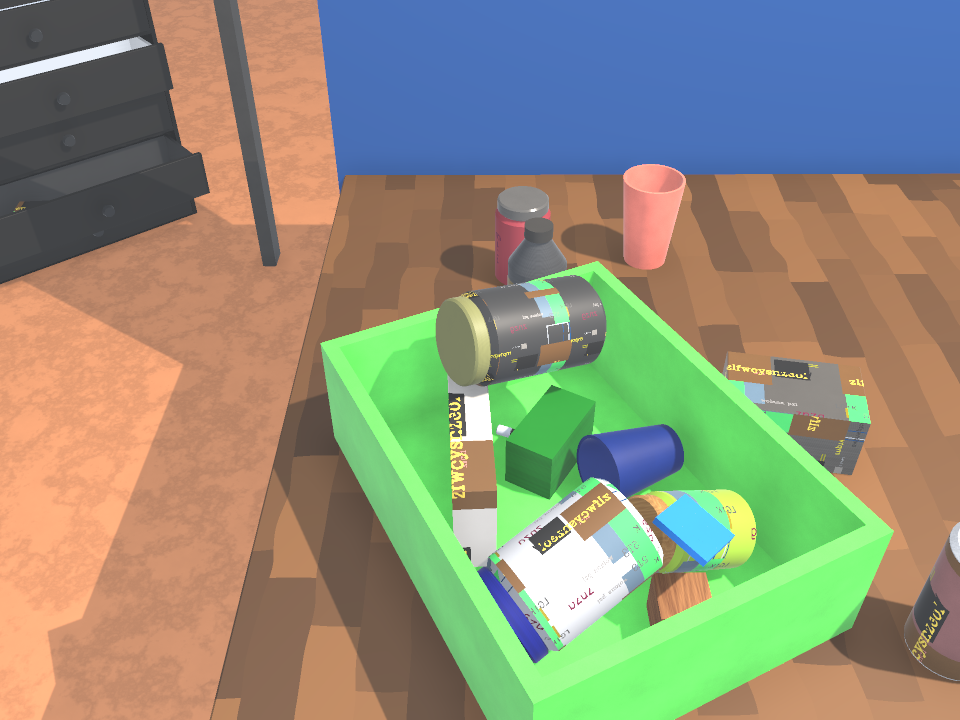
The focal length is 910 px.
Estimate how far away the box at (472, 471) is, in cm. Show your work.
Physical size ≈ 3.5 cm
Edges: (451, 472), (494, 470)
Size in the image = √((494 - 451)² + (472 - 470)²) = 43 px
Depth = focal length · physical size / size in the image = 910 · 3.5 / 43 = 74.1 cm
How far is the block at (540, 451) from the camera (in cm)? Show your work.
Physical size ≈ 10.4 cm
Edges: (521, 487), (573, 393)
Size in the image = √((573 - 521)² + (487 - 393)²) = 107 px
Depth = focal length · physical size / size in the image = 910 · 10.4 / 107 = 88.4 cm
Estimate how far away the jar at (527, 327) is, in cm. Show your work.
Physical size ≈ 15.3 cm
Edges: (437, 347), (604, 311)
Size in the image = √((604 - 437)² + (347 - 311)²) = 171 px
Depth = focal length · physical size / size in the image = 910 · 15.3 / 171 = 81.4 cm
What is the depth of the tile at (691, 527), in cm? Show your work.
Physical size ≈ 4.9 cm
Edges: (668, 507), (719, 551)
Size in the image = √((719 - 668)² + (551 - 507)²) = 67 px
Depth = focal length · physical size / size in the image = 910 · 4.9 / 67 = 66.6 cm
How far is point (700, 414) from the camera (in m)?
0.821
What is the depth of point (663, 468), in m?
0.817
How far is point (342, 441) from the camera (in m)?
0.877
